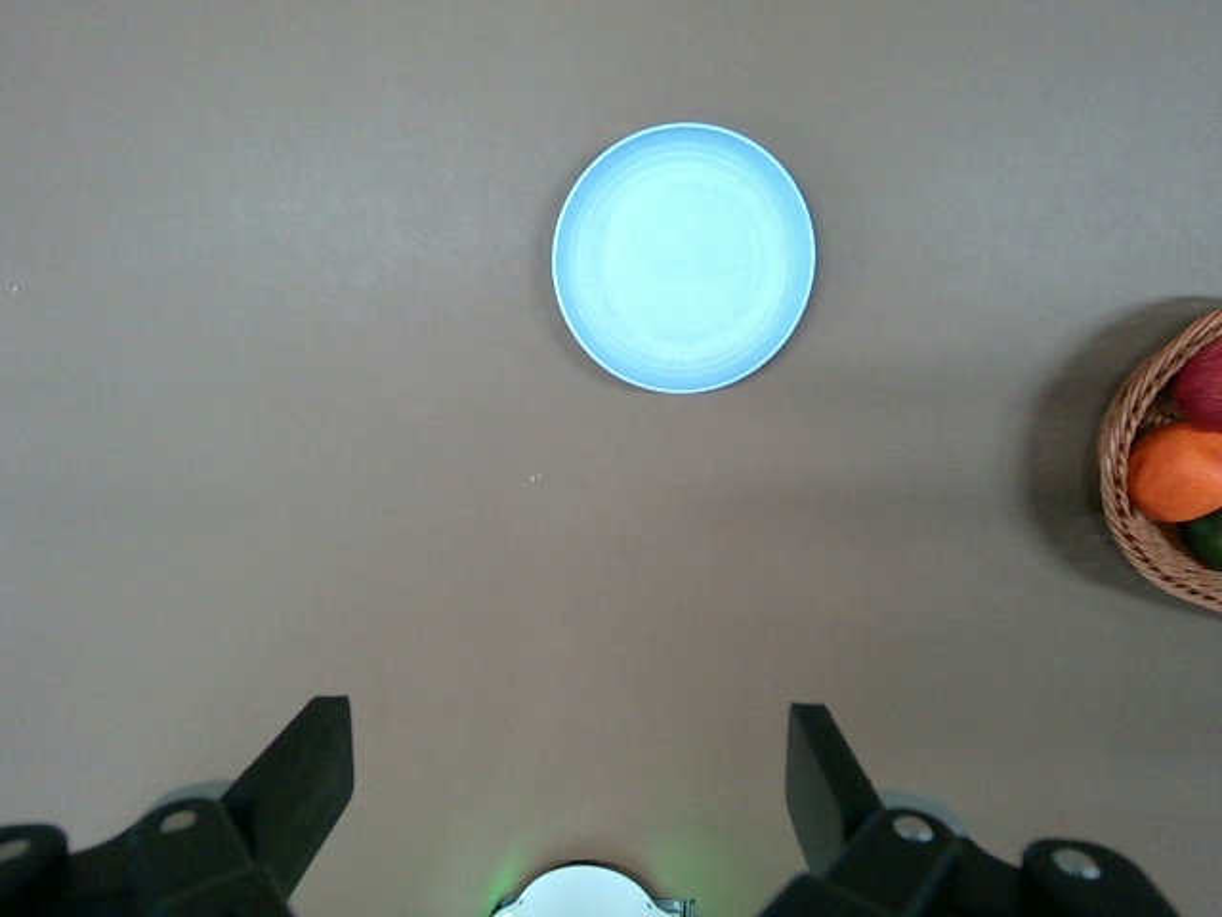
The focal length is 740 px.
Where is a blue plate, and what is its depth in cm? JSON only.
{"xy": [684, 234], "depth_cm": 57.2}
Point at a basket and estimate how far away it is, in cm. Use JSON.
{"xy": [1138, 409], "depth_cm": 53.5}
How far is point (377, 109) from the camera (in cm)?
56.6
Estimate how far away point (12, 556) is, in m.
0.665
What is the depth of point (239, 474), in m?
0.639
